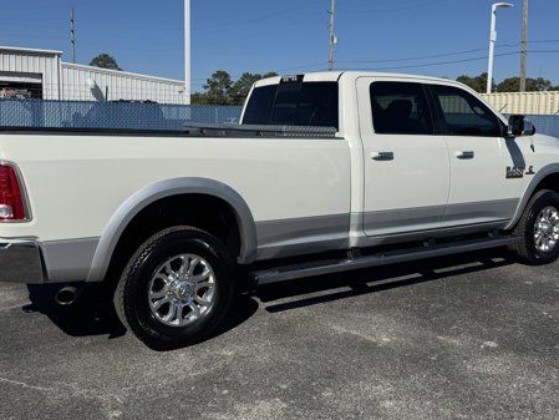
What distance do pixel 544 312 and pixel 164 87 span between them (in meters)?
27.7

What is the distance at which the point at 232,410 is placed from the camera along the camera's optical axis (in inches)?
134

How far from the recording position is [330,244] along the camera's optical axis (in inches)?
194

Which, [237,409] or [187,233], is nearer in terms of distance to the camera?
[237,409]

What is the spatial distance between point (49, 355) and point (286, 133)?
234 centimetres

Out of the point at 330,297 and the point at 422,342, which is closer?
the point at 422,342

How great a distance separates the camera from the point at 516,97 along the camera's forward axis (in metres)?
26.5

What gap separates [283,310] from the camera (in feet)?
16.5

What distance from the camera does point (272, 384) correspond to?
3726 millimetres

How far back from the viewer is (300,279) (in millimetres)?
5932

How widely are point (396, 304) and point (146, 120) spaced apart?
8082mm

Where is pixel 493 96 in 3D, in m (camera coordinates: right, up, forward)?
(9.44, 5.01, 26.83)

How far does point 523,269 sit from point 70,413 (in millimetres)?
4936

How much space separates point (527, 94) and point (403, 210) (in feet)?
75.4

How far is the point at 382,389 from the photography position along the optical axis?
369 centimetres

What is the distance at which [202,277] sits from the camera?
4.27 m

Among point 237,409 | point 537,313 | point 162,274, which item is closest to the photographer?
point 237,409

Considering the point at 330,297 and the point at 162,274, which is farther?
the point at 330,297

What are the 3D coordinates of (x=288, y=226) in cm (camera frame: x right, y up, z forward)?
(7, -12, 463)

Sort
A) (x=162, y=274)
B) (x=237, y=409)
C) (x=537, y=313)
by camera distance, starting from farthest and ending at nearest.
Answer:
1. (x=537, y=313)
2. (x=162, y=274)
3. (x=237, y=409)

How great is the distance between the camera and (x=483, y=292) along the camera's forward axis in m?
5.68

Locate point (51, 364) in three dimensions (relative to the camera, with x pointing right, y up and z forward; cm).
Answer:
(-147, -99, 391)

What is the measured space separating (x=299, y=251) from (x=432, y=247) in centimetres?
151
